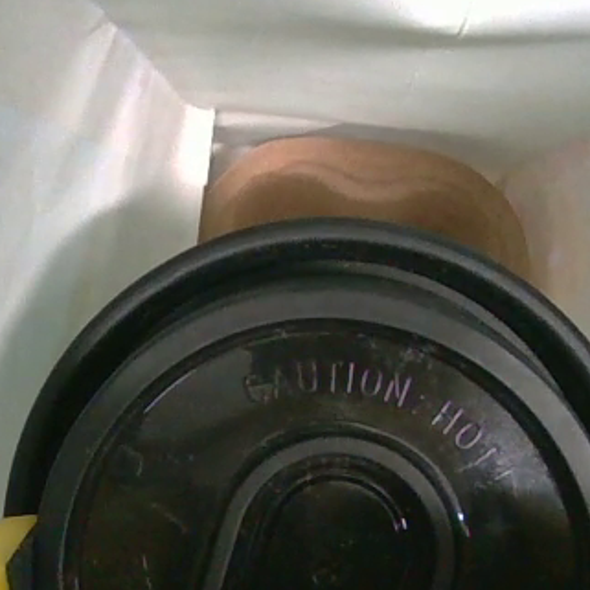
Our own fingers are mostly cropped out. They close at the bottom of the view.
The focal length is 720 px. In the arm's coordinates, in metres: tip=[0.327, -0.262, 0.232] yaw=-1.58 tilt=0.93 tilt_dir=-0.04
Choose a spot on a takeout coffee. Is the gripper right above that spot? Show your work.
Takeout coffee: at (331, 506)
Going straight down, the gripper lands at: (323, 565)
Gap right in the picture ≈ 0.000 m
Gap up in the picture ≈ 0.006 m
Picture right, in the arm's axes = (cos(yaw), sin(yaw)) = (cos(-1.58), sin(-1.58)) = (-0.009, -1.000)
Picture up, in the arm's axes = (-sin(yaw), cos(yaw)) = (1.000, -0.009)
Move = gap right × picture right + gap up × picture up = 0.000 × (-0.009, -1.000) + 0.006 × (1.000, -0.009) = (0.006, 0.000) m
Target = tip + move = (0.327, -0.262) + (0.006, 0.000) = (0.333, -0.262) m
Length of the move = √(0.006² + 0.000²) = 0.006 m
Lined up (within 0.02 m)? 0.006 < 0.02, so yes
